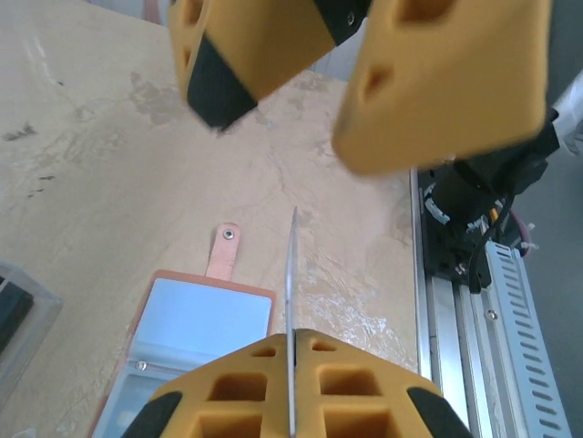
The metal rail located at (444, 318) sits 34 centimeters from the camera.
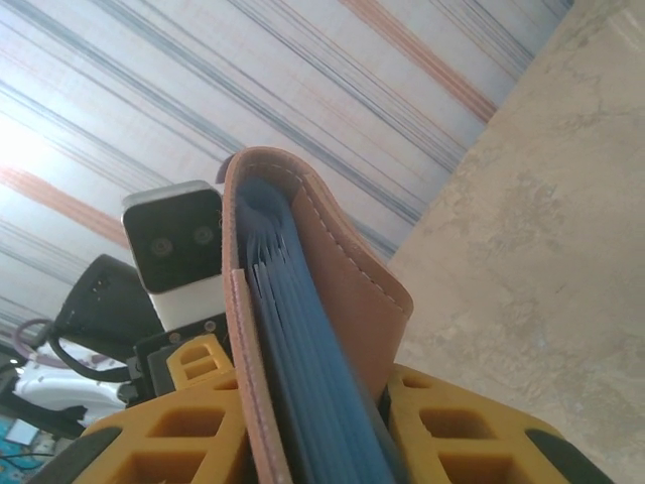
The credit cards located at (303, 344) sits 6 centimeters from the camera.
